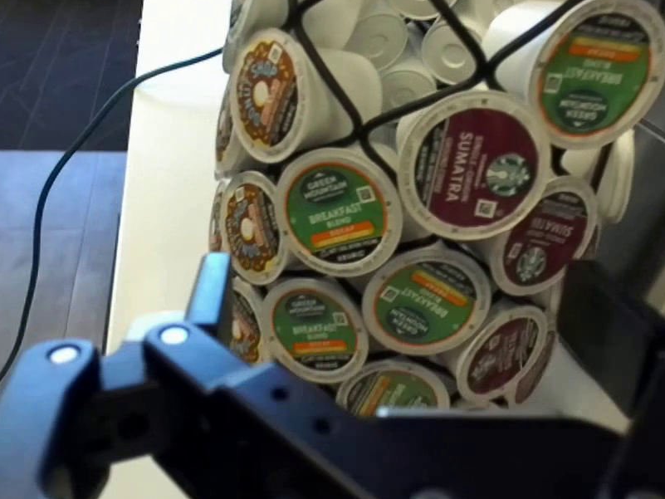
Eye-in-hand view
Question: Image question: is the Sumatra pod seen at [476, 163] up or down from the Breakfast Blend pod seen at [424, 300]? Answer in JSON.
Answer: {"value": "up"}

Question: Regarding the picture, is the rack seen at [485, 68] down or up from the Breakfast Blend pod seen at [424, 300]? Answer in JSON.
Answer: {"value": "up"}

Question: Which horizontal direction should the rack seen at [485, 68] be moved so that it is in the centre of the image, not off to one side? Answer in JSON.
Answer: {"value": "left"}

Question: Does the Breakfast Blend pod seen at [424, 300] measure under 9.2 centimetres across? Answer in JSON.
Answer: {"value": true}

